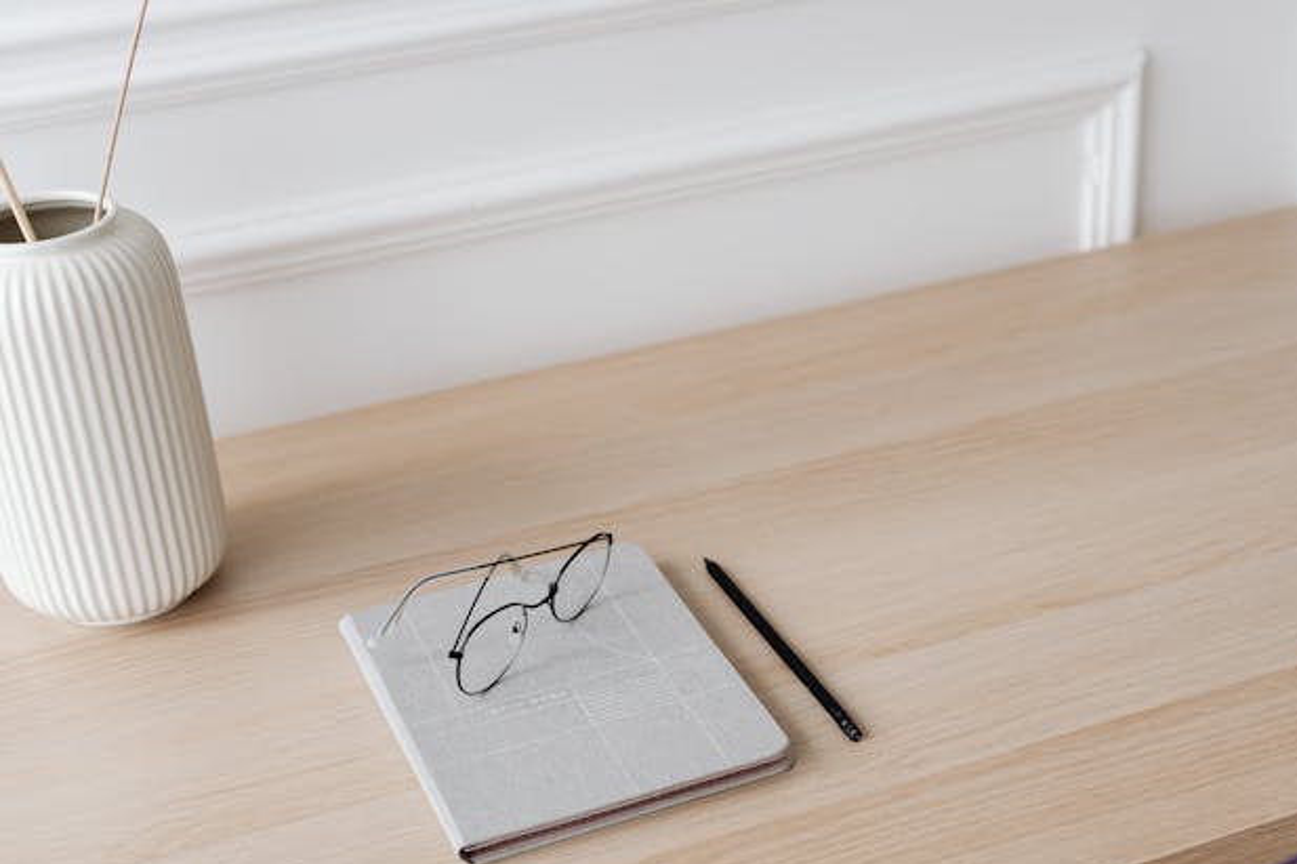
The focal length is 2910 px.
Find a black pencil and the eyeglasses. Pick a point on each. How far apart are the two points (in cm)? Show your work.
Black pencil: at (785, 652), depth ≈ 142.7 cm
Eyeglasses: at (513, 608), depth ≈ 145.3 cm
Offset across the image ≈ 13.7 cm
Depth offset = 145.3 - 142.7 = 2.6 cm
Total distance = √(offset across the image² + depth offset²) = √(13.7² + 2.6²) = 13.9 cm
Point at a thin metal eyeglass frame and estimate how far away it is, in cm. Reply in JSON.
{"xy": [503, 606], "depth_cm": 145.3}
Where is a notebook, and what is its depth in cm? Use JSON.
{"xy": [568, 711], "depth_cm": 138.2}
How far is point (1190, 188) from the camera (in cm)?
189.7
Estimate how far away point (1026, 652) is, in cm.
142.3
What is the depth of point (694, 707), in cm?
138.0
